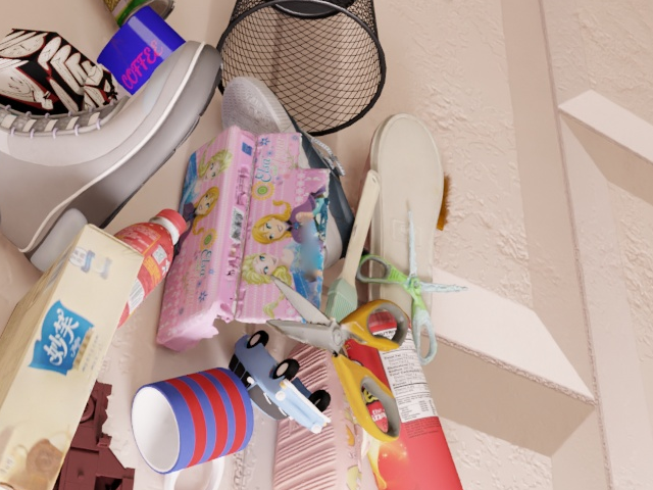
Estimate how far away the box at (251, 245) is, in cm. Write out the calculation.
Edges: (240, 128), (240, 323)
Physical span across the line of sight: about 18.3 cm
Apparent span = 323 - 128 = 195 px
Focal length: about 940 px
Depth = focal length * physical span / apparent span = 940 * 18.3 / 195 = 88.2 cm
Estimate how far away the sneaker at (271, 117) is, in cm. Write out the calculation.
Edges: (231, 80), (350, 238)
Physical span across the line of sight: about 21.2 cm
Apparent span = sqrt((350 - 231)^2 + (238 - 80)^2) = 198 px
Depth = focal length * physical span / apparent span = 940 * 21.2 / 198 = 100.6 cm
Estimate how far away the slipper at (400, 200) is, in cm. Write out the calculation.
Edges: (411, 114), (408, 313)
Physical span across the line of sight: about 22.7 cm
Apparent span = sqrt((411 - 408)^2 + (313 - 114)^2) = 199 px
Depth = focal length * physical span / apparent span = 940 * 22.7 / 199 = 107.2 cm
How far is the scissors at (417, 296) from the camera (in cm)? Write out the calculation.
Edges: (363, 256), (436, 353)
Physical span across the line of sight: about 13.2 cm
Apparent span = sqrt((436 - 363)^2 + (353 - 256)^2) = 121 px
Depth = focal length * physical span / apparent span = 940 * 13.2 / 121 = 102.5 cm
